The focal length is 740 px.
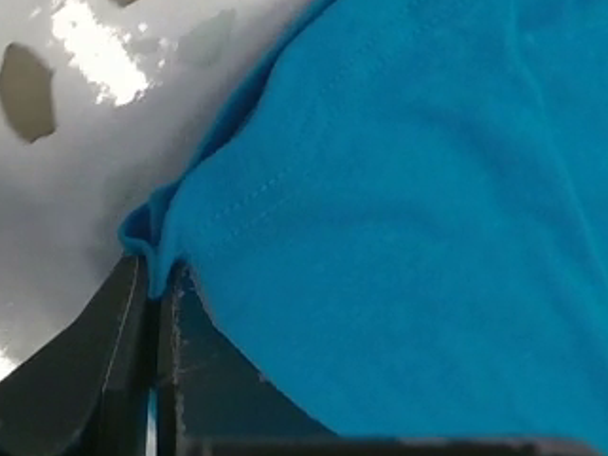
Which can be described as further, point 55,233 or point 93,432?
point 55,233

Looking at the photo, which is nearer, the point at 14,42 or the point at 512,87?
the point at 14,42

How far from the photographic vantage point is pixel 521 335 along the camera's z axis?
8.86 inches

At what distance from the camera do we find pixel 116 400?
8.2 cm

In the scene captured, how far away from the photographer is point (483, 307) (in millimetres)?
216

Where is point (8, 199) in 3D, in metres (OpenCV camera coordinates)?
(-0.064, -0.006, 0.153)

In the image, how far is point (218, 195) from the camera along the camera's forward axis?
0.562ft

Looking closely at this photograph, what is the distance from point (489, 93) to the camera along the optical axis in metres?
0.198

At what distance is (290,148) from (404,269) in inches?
1.88

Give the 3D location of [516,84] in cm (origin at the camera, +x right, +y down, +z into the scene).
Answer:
(5.5, -3.8, 20.1)

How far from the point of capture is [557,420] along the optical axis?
240mm

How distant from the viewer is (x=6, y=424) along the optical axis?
71 mm

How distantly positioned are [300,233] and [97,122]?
57 mm

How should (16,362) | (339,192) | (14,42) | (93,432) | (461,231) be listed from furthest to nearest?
1. (461,231)
2. (339,192)
3. (16,362)
4. (14,42)
5. (93,432)

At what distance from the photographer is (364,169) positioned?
187 millimetres

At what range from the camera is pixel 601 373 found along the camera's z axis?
0.242 m

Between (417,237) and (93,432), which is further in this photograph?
(417,237)

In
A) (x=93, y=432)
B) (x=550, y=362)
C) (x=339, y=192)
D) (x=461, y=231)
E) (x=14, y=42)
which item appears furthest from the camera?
(x=550, y=362)

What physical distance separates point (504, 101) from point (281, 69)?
6.5 cm

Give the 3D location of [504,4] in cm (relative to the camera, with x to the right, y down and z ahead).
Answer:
(5.2, -5.8, 19.6)

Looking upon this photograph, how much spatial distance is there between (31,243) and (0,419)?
0.092m

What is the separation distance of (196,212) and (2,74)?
0.053m
